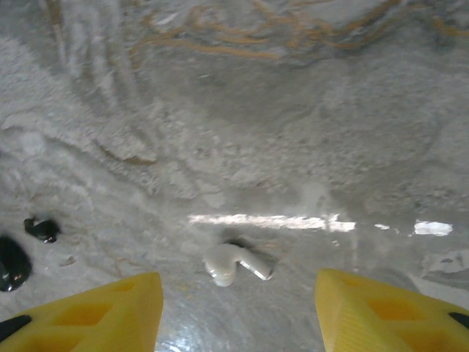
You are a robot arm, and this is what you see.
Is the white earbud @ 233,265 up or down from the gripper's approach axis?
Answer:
down
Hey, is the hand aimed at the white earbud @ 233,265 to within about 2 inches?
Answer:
yes
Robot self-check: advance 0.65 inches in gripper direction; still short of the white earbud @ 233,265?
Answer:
yes
